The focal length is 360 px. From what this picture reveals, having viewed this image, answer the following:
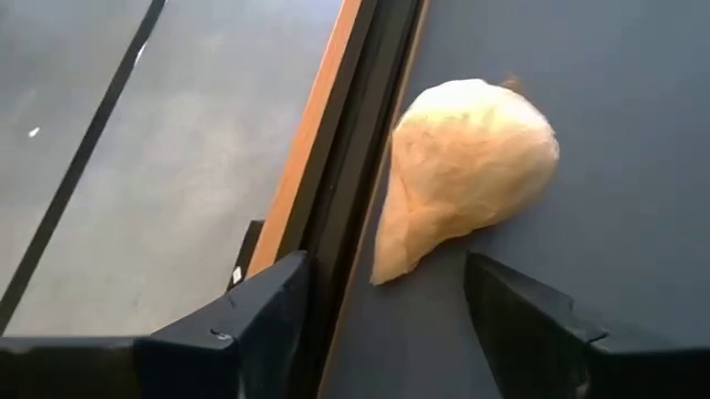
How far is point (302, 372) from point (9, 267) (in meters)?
1.60

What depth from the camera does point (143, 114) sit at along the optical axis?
129.4 cm

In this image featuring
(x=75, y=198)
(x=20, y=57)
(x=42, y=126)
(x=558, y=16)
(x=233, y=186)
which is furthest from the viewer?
(x=20, y=57)

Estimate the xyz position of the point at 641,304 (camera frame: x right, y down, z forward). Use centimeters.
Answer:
(8.1, 2.9, 10.2)

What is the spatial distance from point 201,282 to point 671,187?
111.0cm

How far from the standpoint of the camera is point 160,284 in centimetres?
106.5

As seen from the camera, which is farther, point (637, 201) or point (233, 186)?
point (233, 186)

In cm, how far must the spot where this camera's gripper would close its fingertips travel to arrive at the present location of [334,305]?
2.2

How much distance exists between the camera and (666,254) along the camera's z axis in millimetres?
105

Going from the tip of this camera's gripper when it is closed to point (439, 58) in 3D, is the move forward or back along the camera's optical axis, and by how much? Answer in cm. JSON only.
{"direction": "forward", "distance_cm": 3.0}

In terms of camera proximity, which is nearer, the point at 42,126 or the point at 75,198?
the point at 75,198

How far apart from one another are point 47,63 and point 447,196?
200.7 cm

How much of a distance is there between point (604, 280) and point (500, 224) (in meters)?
0.03

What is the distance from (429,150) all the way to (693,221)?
88 millimetres

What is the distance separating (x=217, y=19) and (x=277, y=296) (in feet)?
5.19

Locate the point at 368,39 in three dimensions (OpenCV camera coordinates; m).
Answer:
(0.004, -0.060, 0.130)

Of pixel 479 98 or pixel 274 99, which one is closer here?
pixel 479 98

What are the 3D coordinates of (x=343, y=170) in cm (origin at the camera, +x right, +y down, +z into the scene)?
(-0.5, -1.1, 11.6)

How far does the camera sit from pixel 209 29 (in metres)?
1.37

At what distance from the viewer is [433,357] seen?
0.11m

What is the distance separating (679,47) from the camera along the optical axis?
0.12m

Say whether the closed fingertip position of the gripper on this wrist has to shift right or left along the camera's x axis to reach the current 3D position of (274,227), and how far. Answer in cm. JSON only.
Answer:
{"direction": "left", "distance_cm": 3.6}

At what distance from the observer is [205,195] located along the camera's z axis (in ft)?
3.71

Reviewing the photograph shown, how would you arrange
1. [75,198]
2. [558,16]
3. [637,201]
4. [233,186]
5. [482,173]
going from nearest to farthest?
[482,173]
[637,201]
[558,16]
[233,186]
[75,198]

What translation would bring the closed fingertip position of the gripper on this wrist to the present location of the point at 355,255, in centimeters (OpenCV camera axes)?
(-1.1, -0.2, 0.8)

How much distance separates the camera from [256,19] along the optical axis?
1343mm

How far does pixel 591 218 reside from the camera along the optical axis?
111 mm
